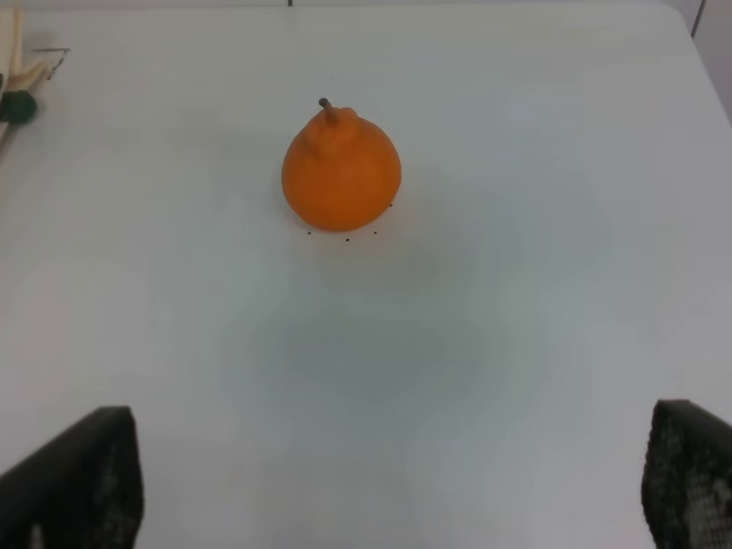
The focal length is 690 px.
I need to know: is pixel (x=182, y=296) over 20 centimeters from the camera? Yes.
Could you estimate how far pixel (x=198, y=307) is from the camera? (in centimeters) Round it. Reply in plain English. Pixel (x=198, y=307) sits about 46 centimeters away.
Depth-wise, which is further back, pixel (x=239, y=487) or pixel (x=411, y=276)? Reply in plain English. Pixel (x=411, y=276), it's more distant.
